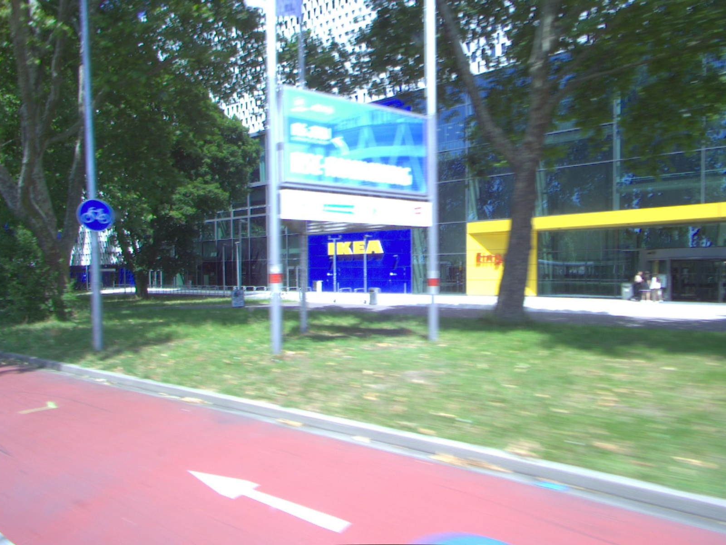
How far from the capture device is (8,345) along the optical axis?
10.0 m

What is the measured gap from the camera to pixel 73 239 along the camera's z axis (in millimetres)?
15269

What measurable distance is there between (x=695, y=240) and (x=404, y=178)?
80.1 feet

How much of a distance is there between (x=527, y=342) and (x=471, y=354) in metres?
2.15

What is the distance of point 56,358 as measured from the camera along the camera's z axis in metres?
8.69

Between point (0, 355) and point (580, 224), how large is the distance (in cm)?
2725

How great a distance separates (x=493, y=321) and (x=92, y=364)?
28.9 feet

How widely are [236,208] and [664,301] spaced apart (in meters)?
33.7

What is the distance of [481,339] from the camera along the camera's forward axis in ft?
28.9

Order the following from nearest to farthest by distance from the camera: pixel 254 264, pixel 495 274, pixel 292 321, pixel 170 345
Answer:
pixel 170 345 → pixel 292 321 → pixel 495 274 → pixel 254 264

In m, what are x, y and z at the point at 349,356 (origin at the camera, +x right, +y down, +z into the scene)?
(-0.22, 1.33, 7.36)

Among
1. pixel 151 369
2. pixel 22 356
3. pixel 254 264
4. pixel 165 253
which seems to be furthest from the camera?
pixel 254 264

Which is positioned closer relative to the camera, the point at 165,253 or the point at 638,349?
the point at 638,349

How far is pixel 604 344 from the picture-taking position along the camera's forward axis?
8.34m

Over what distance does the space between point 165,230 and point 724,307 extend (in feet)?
118

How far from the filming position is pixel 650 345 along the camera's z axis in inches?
317

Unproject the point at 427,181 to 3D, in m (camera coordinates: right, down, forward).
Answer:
(1.29, -1.75, 8.85)

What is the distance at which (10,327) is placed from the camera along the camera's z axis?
41.1ft

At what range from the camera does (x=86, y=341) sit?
990 cm

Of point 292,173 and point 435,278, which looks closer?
point 292,173

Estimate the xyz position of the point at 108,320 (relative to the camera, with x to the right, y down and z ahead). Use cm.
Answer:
(-742, 135, 1347)

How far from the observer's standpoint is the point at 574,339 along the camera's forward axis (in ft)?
28.8
